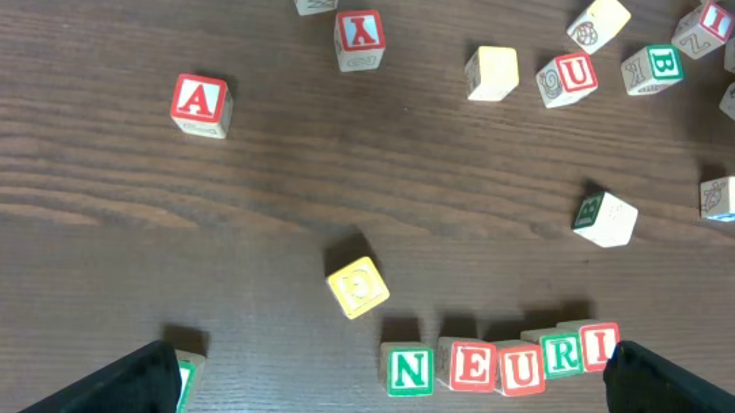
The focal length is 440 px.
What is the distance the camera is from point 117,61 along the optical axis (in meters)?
0.311

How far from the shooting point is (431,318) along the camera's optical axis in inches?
12.29

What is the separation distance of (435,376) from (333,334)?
0.256 feet

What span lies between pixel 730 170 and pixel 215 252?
0.432 metres

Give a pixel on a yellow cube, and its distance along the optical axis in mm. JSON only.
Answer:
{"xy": [356, 288], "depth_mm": 278}

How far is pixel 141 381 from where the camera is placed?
8.5 centimetres

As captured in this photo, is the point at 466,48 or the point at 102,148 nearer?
the point at 102,148

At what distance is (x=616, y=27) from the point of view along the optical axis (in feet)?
1.120

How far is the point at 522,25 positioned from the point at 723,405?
0.360 metres

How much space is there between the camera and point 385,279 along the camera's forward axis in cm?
31.2

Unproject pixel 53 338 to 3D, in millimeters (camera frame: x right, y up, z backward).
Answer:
(-193, -82, -277)

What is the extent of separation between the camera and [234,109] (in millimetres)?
318

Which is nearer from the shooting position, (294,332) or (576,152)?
(294,332)

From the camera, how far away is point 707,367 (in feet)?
1.104

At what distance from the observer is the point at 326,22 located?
1.112ft

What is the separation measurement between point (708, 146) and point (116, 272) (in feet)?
1.571

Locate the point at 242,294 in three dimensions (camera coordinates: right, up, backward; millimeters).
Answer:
(-83, -58, -297)

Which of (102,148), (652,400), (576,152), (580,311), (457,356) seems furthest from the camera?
(576,152)
